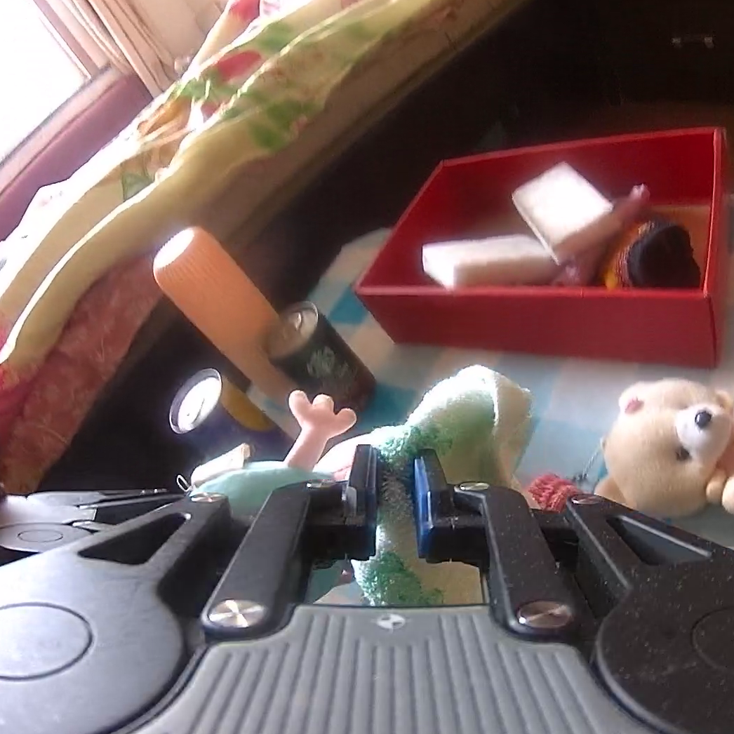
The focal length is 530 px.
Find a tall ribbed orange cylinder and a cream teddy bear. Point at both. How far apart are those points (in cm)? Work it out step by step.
Tall ribbed orange cylinder: pixel (204, 283), depth ≈ 37.7 cm
Cream teddy bear: pixel (684, 447), depth ≈ 22.9 cm
Offset across the image ≈ 30.3 cm
Depth offset = 37.7 − 22.9 = 14.8 cm
Distance = √(offset across the image² + depth offset²) = √(30.3² + 14.8²) = 33.7 cm
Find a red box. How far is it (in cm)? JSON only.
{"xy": [465, 197], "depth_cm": 52.1}
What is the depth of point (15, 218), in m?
2.18
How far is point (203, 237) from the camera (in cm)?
37.5
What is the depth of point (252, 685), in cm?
4.4
